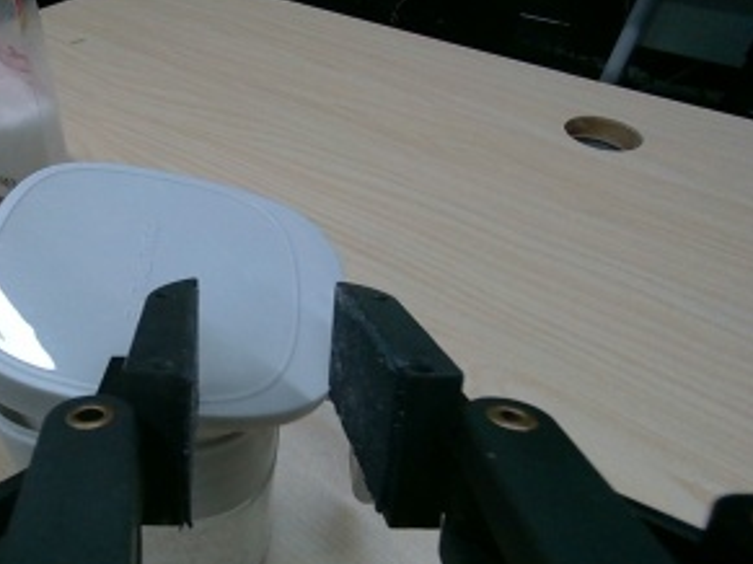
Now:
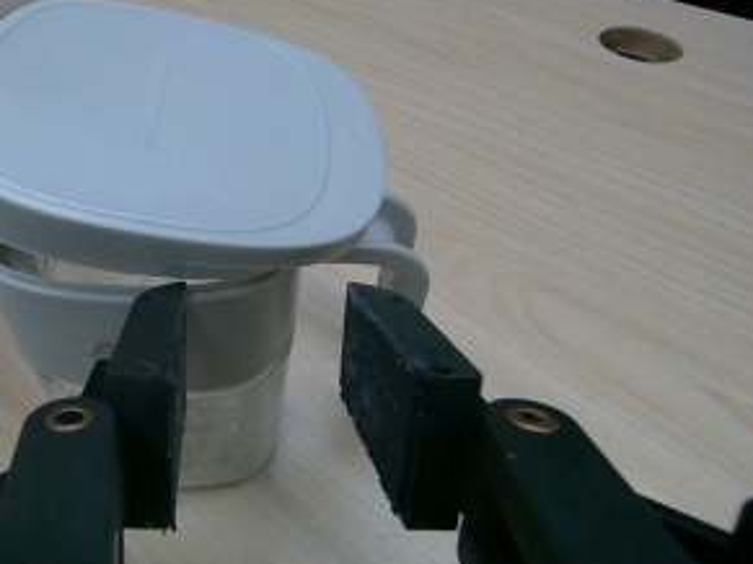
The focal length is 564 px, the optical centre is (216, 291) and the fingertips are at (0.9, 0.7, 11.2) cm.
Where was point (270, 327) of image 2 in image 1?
[256, 454]
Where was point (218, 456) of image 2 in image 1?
out of view
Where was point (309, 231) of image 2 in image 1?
[280, 397]
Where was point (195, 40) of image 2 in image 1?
[186, 196]
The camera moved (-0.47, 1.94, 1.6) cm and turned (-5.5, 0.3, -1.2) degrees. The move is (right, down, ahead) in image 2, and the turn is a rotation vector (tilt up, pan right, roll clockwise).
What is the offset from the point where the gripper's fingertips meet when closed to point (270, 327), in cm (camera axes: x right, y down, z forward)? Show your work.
Match in image 1: (256, 454)
Lens distortion: small
Without the rotation = (256, 454) rotated by (5.5, -0.3, 1.2) degrees = (249, 397)
Shift in y = 397 − 327 = 70 px
Pixels from centre = 397 − 291 = 106 px
Depth = (focal length × move down − pixels from centre × move ahead) / shift = (564 × 1.94 − 106 × 1.6) / 70 = (1094.16 − 169.6) / 70 = 924.56 / 70 = 13.2 cm
Right of the camera = (x − centre x) × depth / focal length = (270 − 216) × 13.2 / 564 = 1.3 cm
Down from the camera = (y − centre y) × depth / focal length = (327 − 291) × 13.2 / 564 = 0.8 cm
From the fingertips = (right, down, depth) − fingertips = (1.3, 0.8, 13.2) − (0.9, 0.7, 11.2) = (0.4, 0.1, 2.0) cm
Between the fingers? no
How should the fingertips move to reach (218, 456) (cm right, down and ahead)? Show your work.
Match in image 1: out of view, so can't triangulate
Depth by eye ≈ 17.3 cm
Right of the camera = (x − centre x) × depth / focal length = (218 − 216) × 17.3 / 564 = 0.1 cm
Down from the camera = (y − centre y) × depth / focal length = (456 − 291) × 17.3 / 564 = 5.1 cm
From the fingertips = (right, down, depth) − fingertips = (0.1, 5.1, 17.3) − (0.9, 0.7, 11.2) = (-0.8, 4.4, 6.1) cm
Between the fingers? no
